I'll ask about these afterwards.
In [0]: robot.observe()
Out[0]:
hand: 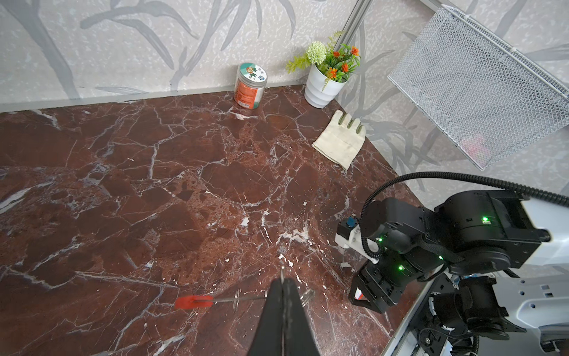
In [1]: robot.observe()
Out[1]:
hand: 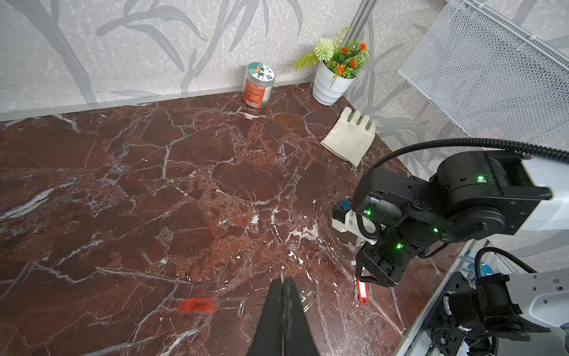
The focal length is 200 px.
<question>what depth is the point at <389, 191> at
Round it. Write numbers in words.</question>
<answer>Ten inches</answer>
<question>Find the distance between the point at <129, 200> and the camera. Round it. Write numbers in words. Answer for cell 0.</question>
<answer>Fourteen inches</answer>
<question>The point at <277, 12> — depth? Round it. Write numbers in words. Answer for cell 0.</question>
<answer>Twenty-two inches</answer>
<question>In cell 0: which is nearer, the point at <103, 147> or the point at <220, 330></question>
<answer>The point at <220, 330></answer>
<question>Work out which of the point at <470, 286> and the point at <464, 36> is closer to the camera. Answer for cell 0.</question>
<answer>The point at <470, 286></answer>
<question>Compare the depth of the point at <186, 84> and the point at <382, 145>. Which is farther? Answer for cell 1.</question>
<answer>The point at <382, 145></answer>
